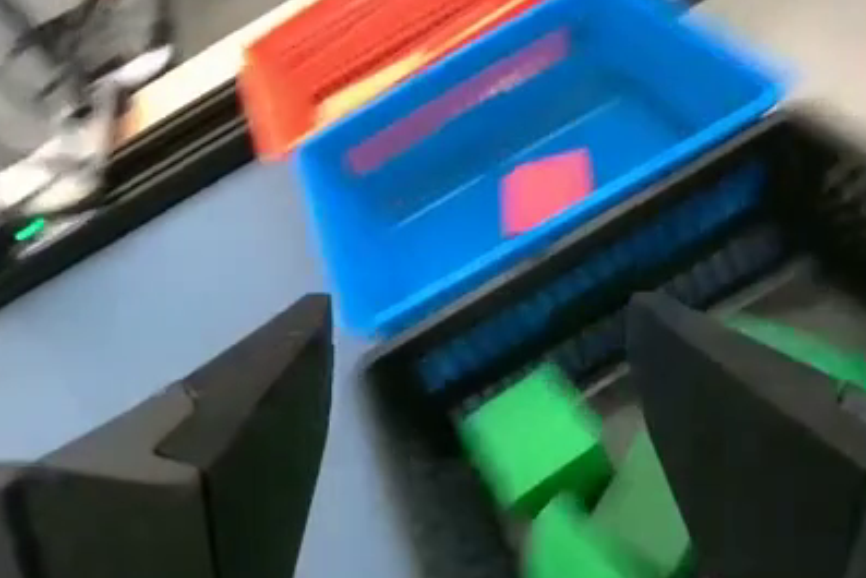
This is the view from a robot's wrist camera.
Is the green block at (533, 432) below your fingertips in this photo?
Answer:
Yes
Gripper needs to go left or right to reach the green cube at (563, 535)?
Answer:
Right
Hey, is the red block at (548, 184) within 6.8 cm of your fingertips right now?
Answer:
No
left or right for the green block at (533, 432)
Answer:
Right
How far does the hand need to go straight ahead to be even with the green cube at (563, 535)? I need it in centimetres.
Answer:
Around 3 cm
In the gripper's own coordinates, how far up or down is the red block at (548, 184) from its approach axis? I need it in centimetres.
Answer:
Down by 3 cm
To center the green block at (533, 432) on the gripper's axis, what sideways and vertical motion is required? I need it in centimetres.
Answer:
Right by 2 cm, down by 7 cm
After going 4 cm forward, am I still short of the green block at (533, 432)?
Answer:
Yes
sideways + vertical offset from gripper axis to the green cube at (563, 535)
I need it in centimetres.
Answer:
Right by 3 cm, down by 8 cm
